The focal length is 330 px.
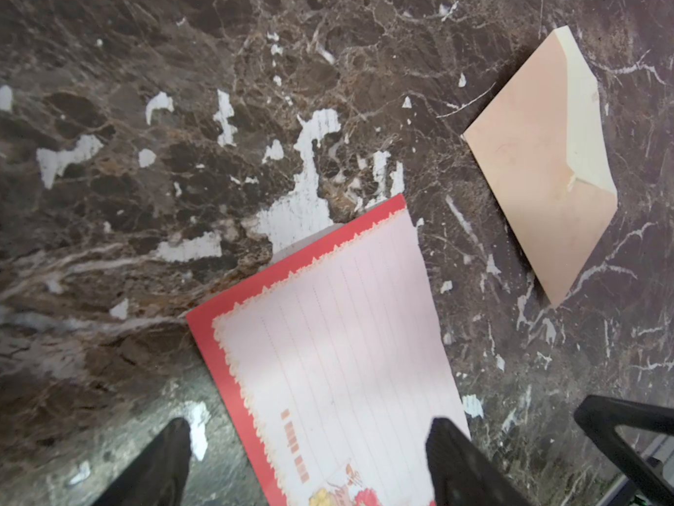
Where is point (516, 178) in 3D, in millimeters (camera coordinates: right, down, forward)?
(122, -48, 239)

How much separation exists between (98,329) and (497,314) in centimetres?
23.7

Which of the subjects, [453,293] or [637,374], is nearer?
[453,293]

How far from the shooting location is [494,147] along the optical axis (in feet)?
0.75

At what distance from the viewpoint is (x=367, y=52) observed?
16.8 centimetres

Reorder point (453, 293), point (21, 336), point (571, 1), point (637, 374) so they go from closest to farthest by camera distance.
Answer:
point (21, 336), point (453, 293), point (571, 1), point (637, 374)

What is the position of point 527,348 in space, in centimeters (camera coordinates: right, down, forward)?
(14.4, 6.8, 26.9)

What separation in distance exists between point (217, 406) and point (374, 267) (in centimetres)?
9.5

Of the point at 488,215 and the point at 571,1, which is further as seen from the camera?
the point at 571,1

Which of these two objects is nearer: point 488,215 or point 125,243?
point 125,243

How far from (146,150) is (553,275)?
11.33 inches

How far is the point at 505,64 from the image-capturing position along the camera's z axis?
9.41 inches

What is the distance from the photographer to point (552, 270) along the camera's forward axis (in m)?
0.27

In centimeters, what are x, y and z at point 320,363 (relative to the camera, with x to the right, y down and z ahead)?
(-0.9, 4.9, 15.7)

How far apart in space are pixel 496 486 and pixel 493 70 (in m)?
0.24

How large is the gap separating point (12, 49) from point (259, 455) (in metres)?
0.16

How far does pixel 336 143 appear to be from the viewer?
159 mm

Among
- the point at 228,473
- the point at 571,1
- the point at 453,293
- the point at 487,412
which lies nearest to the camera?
the point at 228,473

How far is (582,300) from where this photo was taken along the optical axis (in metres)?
0.32

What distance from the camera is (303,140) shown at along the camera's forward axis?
0.15 m

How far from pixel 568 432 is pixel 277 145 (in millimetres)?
344

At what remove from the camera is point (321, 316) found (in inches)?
6.17

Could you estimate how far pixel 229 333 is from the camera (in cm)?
12.7
